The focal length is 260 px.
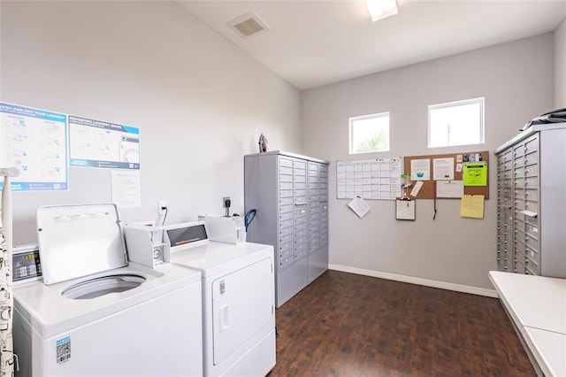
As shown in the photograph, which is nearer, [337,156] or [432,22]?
[432,22]

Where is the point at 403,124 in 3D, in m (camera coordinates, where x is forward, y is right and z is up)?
(3.55, 1.67, 0.89)

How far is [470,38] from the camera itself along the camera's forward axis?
288cm

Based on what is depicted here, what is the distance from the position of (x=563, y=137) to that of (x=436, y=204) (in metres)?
1.81

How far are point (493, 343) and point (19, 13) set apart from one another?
407cm

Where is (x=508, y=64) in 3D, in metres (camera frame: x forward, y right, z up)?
(2.97, 2.62, 1.44)

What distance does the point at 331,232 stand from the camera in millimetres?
4113

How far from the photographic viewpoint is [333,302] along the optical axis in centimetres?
298

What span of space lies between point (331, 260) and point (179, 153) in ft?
9.54

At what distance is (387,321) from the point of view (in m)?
2.55

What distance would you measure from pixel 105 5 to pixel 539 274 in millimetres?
3535

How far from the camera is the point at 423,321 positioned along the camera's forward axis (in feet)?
8.31

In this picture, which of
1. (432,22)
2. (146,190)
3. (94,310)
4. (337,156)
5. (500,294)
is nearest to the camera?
(94,310)

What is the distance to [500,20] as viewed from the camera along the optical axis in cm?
258

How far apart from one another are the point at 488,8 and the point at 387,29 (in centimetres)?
87

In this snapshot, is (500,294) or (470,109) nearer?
(500,294)

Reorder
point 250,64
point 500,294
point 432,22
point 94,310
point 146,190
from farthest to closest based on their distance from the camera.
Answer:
1. point 250,64
2. point 432,22
3. point 146,190
4. point 500,294
5. point 94,310

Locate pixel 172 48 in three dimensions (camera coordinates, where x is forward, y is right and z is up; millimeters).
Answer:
(2273, -984, 1242)

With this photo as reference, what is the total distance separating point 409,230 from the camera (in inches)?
140

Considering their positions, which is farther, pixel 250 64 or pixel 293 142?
pixel 293 142

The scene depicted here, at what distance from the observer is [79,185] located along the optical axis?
66.3 inches

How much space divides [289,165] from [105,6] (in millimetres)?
2094

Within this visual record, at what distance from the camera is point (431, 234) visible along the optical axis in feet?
11.2
